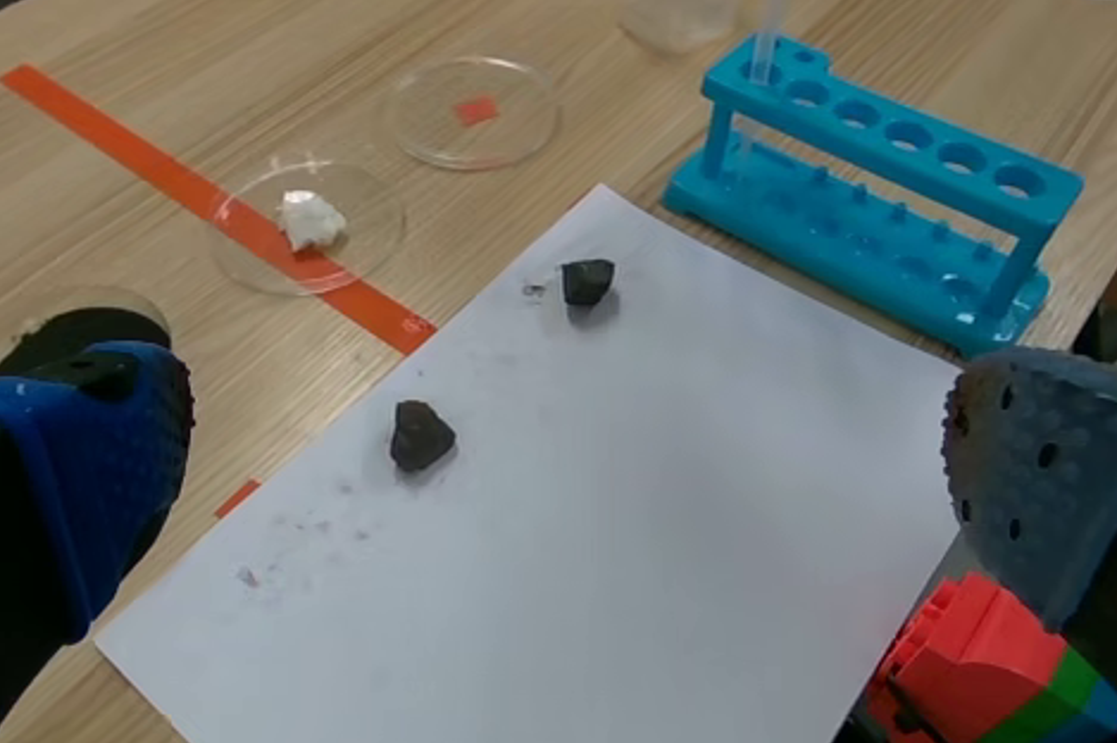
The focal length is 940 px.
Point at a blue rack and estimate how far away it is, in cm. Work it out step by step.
Location: (970, 294)
Edge pixels: (829, 283), (912, 110)
Apparent span = sqrt((912 - 829)^2 + (283 - 110)^2) = 192 px
Physical span: about 7.7 cm
Depth = focal length * physical span / apparent span = 940 * 7.7 / 192 = 37.7 cm
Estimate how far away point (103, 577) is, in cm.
9.9
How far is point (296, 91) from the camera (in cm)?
51.4
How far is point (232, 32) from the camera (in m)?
0.552
